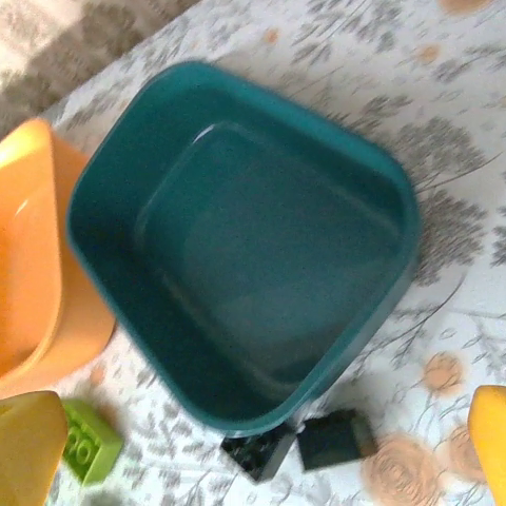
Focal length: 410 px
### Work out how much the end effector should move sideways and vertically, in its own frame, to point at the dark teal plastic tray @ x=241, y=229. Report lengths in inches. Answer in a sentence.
The alignment correction needed for the dark teal plastic tray @ x=241, y=229 in the gripper's own frame is 0.6 inches left and 1.6 inches down.

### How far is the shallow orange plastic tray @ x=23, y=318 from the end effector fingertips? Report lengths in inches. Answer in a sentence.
Measured at the fingertips, my distance to the shallow orange plastic tray @ x=23, y=318 is 15.2 inches.

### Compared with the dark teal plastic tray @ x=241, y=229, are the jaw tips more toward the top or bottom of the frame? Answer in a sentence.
The jaw tips are nearer the bottom of the frame than the dark teal plastic tray @ x=241, y=229.

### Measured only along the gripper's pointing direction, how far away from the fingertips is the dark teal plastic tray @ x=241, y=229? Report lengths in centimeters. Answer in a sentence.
The approach depth from the fingertips to the dark teal plastic tray @ x=241, y=229 is about 21.2 centimeters.

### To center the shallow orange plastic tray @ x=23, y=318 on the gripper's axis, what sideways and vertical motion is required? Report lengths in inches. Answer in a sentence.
The in-plane displacement from the gripper axis to the shallow orange plastic tray @ x=23, y=318 amounts to 9.2 inches left and 6.1 inches down.

